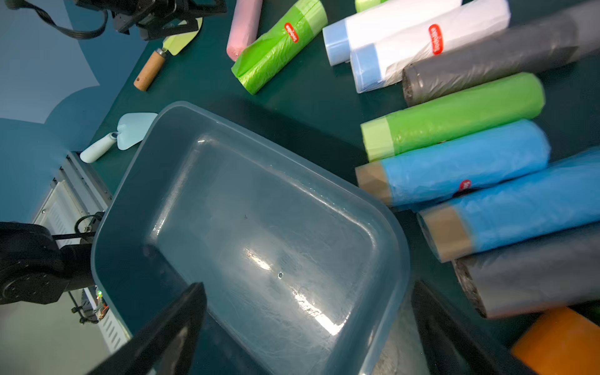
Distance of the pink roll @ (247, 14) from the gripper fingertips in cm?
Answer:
37.9
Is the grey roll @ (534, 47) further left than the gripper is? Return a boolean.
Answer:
False
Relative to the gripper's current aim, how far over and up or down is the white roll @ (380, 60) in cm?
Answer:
right: 8.3, up: 9.3
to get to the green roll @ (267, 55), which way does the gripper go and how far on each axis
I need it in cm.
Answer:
left: 5.2, up: 10.1, forward: 27.9
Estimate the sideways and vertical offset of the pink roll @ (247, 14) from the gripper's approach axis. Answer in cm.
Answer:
left: 8.9, up: 15.5
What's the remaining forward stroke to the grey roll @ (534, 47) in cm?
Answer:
15.1
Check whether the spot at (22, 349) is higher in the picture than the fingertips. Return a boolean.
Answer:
False
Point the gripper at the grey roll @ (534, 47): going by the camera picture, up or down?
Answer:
up
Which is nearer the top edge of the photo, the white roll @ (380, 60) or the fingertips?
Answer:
The white roll @ (380, 60)
